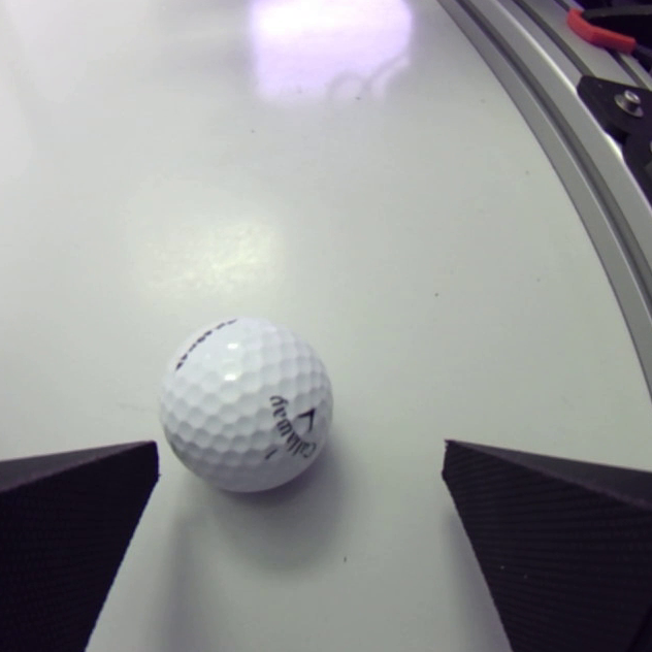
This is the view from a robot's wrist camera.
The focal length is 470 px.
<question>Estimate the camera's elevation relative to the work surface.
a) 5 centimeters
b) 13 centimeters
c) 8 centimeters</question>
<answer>b</answer>
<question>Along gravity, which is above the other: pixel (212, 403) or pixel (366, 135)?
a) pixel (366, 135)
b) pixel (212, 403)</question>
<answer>b</answer>
